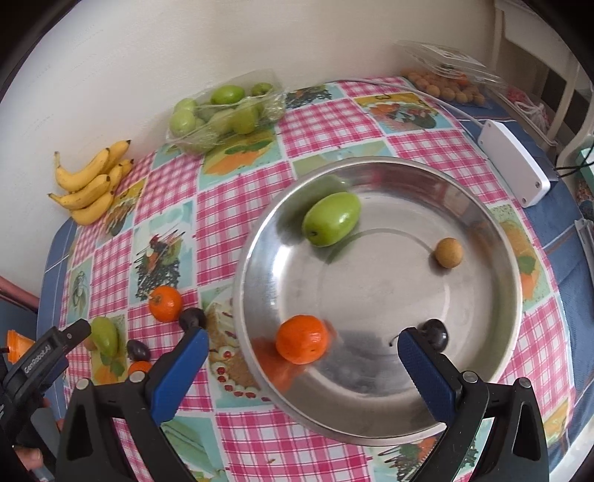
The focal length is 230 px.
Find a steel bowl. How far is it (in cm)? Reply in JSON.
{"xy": [380, 281], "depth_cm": 18.2}
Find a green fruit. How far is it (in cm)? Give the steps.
Pixel: (333, 216)
Edge pixels: (317, 202), (347, 234)
Size in pixels = √((347 - 317)² + (234 - 202)²) = 44 px
Physical size ≈ 3.6 cm
Depth = focal length · physical size / size in pixels = 230 · 3.6 / 44 = 18.8 cm
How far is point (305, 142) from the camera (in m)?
0.256
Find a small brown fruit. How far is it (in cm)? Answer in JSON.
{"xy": [448, 251], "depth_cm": 15.8}
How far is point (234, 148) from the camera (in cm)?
28.7
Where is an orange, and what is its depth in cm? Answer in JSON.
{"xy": [302, 339], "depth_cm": 14.9}
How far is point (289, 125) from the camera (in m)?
0.286
